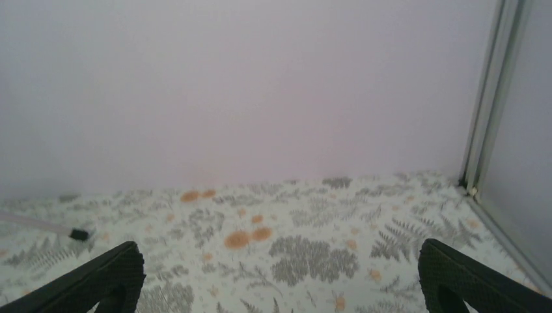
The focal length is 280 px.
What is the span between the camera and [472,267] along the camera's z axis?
0.233 feet

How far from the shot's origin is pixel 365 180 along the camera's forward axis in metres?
0.55

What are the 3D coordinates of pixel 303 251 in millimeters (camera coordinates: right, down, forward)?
(38, 136, 411)

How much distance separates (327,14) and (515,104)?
1.005 ft

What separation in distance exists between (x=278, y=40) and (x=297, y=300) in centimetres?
38.0

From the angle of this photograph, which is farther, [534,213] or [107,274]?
[534,213]

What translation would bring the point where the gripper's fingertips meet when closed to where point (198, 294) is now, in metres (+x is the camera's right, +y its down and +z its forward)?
(-0.106, 0.146, 0.274)

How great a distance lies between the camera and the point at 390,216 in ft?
1.48

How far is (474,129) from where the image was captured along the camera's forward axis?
484 millimetres

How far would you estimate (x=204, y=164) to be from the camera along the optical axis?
0.58 m

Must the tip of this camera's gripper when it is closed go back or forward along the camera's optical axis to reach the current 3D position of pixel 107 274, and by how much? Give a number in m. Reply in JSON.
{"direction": "back", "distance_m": 0.018}

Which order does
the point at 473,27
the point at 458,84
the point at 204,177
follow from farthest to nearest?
the point at 204,177, the point at 458,84, the point at 473,27

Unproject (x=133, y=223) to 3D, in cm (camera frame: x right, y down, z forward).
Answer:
(-27.1, 12.2, 52.2)

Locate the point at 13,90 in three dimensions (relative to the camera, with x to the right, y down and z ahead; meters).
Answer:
(-0.505, -0.130, 0.530)

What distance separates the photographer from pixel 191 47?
46.5 cm

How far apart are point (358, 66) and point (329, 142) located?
0.474ft

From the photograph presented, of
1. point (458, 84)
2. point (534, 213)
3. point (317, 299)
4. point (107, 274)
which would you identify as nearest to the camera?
point (107, 274)

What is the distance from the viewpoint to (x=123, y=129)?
55.2cm

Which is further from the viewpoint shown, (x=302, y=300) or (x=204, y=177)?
(x=204, y=177)

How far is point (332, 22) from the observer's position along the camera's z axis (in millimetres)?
429

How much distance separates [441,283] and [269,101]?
1.463 feet

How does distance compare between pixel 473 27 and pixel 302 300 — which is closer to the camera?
pixel 302 300

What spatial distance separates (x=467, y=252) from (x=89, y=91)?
671 millimetres

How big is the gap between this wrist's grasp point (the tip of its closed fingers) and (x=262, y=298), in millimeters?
295

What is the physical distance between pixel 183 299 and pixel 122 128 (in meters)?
0.36

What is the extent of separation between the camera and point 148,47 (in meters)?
0.47

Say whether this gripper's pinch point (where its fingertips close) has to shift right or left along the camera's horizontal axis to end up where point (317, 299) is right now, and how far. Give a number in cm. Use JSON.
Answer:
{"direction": "right", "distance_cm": 4.7}
